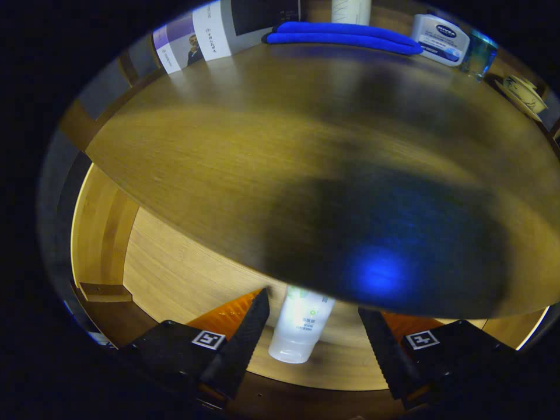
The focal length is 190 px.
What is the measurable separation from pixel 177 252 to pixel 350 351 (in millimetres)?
210

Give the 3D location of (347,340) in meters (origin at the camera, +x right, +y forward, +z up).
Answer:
(0.055, 0.127, -0.139)

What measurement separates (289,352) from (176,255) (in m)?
0.16

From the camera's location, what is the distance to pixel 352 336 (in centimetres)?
12.8

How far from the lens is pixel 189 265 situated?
6.95 inches

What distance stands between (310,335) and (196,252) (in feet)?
0.45

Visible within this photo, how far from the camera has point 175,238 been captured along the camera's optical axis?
18.8 centimetres

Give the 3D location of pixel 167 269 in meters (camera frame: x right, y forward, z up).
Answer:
(-0.133, 0.181, -0.073)

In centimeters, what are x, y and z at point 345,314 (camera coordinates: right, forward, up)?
(5.3, 13.6, -10.4)

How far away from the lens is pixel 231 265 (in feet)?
0.55

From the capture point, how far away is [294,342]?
105 millimetres

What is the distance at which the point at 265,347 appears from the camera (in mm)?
138

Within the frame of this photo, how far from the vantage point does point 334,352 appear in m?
0.12

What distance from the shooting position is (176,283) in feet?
0.57

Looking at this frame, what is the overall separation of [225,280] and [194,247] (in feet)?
0.16

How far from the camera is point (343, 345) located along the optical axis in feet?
0.42

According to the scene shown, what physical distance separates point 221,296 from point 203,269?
0.04 meters
